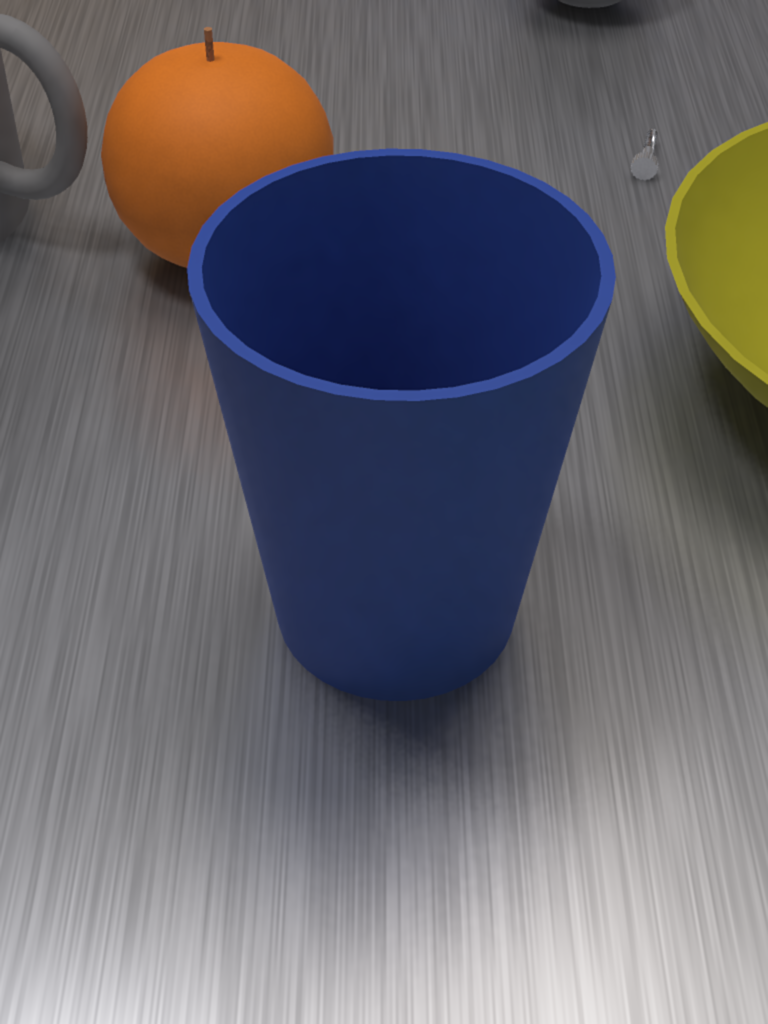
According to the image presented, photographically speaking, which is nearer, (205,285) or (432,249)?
(205,285)

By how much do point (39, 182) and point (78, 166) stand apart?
0.055 ft

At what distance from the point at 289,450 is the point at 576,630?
0.116m

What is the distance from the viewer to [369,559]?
31.2cm

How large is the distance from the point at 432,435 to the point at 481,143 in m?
0.294

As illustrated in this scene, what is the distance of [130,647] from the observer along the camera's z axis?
37.0 cm

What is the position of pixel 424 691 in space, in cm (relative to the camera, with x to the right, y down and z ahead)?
(1.0, 4.4, 35.6)

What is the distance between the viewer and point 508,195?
329mm

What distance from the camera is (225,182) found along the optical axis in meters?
0.437

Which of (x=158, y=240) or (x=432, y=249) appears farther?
(x=158, y=240)

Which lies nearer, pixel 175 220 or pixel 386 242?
pixel 386 242

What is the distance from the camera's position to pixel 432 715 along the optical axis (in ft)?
1.165

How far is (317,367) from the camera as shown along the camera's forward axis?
1.180 feet

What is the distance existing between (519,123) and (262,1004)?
36.6 centimetres

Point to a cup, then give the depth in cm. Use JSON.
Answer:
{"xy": [399, 476], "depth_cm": 28.8}

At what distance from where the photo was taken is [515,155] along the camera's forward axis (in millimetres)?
538

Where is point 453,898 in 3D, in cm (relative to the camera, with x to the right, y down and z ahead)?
(1.5, 8.6, 32.0)

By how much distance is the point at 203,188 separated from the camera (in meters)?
0.437
